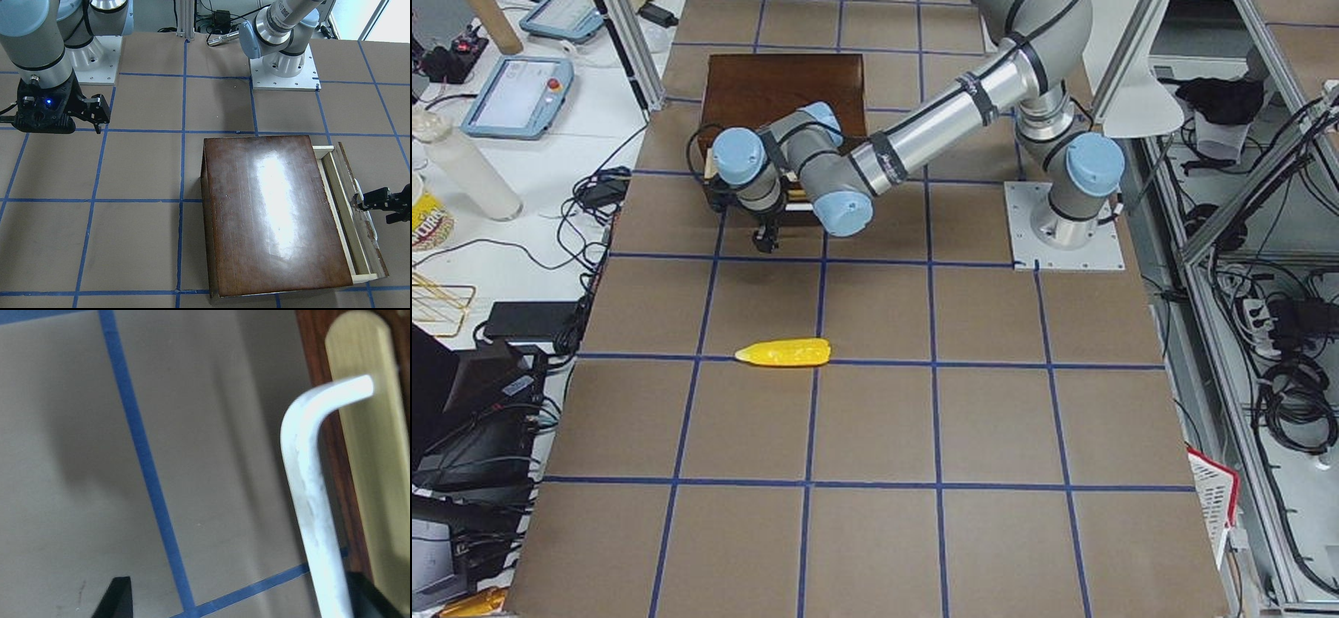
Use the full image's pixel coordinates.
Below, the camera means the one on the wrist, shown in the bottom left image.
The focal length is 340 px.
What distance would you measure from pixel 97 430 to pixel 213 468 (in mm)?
90

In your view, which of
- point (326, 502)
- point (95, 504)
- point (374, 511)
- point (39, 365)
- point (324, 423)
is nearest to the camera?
point (326, 502)

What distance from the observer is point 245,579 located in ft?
0.935

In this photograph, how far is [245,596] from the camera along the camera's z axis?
0.939 feet

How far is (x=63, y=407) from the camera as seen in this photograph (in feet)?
0.754

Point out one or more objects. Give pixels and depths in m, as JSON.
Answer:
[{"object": "whitish handle", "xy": [309, 503], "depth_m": 0.133}]

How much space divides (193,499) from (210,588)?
0.248 ft

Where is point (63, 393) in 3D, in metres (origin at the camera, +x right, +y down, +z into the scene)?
(-0.094, -0.047, 0.229)

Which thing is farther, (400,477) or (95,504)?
(95,504)

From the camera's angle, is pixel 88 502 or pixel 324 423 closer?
pixel 324 423

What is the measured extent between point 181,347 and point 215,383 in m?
0.036

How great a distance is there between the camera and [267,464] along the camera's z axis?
27.8 cm

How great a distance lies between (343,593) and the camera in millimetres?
135

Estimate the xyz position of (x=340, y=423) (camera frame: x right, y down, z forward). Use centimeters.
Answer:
(6.4, -1.9, 16.1)

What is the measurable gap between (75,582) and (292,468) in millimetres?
187

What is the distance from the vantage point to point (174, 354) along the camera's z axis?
247mm

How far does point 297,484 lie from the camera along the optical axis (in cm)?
13.6

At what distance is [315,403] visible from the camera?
129 millimetres
